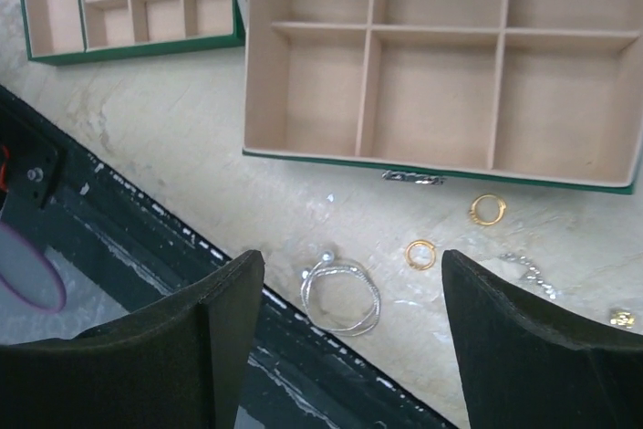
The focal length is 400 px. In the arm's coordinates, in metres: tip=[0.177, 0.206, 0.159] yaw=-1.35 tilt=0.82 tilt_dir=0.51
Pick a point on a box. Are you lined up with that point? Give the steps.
Box: at (478, 84)
Going straight down, the gripper lands at: (413, 213)
Gap right in the picture ~ 0.043 m
Gap up in the picture ~ 0.089 m
Picture right, in the arm's axes = (cos(yaw), sin(yaw)) = (cos(-1.35), sin(-1.35)) = (0.219, -0.976)
Picture up, in the arm's axes = (-sin(yaw), cos(yaw)) = (0.976, 0.219)
Move = gap right * picture right + gap up * picture up = 0.043 * (0.219, -0.976) + 0.089 * (0.976, 0.219) = (0.096, -0.022) m
Target = tip + move = (0.177, 0.206) + (0.096, -0.022) = (0.273, 0.184) m
Length of the move = sqrt(0.096**2 + (-0.022)**2) = 0.098 m
Lined up (within 0.02 m)? 0.098 >= 0.02, so no
